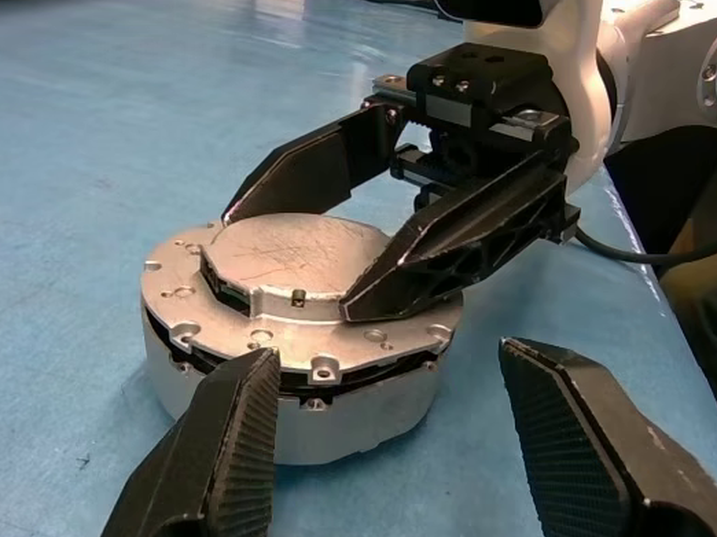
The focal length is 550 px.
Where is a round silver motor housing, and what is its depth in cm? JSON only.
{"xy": [264, 280], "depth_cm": 13.3}
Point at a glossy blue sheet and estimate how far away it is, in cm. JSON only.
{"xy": [78, 127], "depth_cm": 32.2}
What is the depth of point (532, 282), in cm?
24.9
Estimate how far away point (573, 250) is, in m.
0.282
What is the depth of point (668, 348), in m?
0.223
